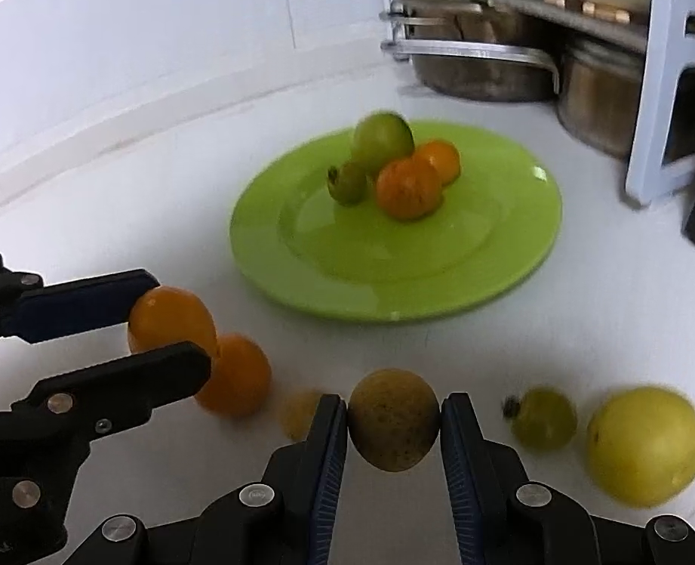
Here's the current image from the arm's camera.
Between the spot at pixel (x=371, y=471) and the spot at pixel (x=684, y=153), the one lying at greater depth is the spot at pixel (x=684, y=153).
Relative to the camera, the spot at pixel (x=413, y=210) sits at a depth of 29 centimetres.
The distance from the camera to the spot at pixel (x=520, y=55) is 36 centimetres.
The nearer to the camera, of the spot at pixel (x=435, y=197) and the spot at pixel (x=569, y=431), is the spot at pixel (x=569, y=431).
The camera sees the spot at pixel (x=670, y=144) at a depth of 27 centimetres.
